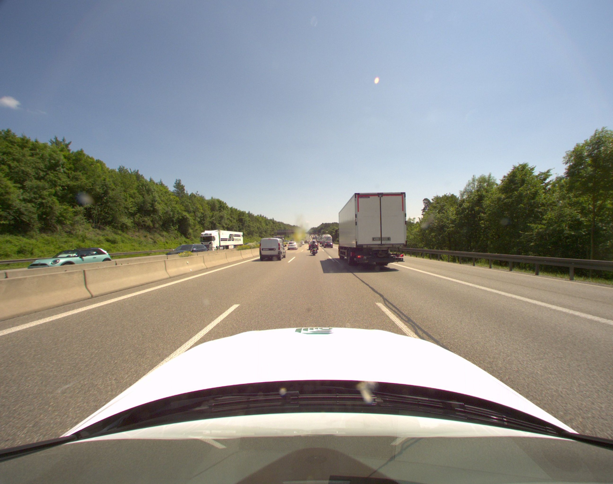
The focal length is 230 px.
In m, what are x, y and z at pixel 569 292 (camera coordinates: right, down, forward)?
(7.18, 1.41, 6.37)

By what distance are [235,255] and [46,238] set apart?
1120 inches

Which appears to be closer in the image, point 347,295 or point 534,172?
point 347,295

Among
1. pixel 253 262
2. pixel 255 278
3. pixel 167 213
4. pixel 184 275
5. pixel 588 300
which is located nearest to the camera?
pixel 588 300

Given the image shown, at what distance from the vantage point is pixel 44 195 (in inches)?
1128

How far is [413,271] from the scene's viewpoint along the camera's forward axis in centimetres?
1113

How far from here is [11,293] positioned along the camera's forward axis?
494cm

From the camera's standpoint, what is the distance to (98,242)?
116 feet

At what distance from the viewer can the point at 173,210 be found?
5621 centimetres

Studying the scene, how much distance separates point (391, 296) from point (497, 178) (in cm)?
2633

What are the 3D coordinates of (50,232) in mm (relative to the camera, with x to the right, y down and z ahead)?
(-34533, -1029, 30466)

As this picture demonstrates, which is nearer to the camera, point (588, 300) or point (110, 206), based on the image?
point (588, 300)

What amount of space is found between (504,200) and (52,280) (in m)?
26.3

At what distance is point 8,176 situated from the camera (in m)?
27.7

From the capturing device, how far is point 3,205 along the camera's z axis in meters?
25.8

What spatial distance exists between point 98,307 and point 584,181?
2311 cm

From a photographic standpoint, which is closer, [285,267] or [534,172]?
[285,267]

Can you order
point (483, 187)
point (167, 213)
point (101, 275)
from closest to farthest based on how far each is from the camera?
point (101, 275) < point (483, 187) < point (167, 213)

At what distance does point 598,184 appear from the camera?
13.3 metres

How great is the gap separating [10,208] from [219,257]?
30141mm

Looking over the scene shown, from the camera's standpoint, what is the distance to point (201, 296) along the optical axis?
653cm

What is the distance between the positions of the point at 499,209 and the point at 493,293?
16.7m

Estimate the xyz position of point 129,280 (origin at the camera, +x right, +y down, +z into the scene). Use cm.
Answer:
(-633, 139, 800)
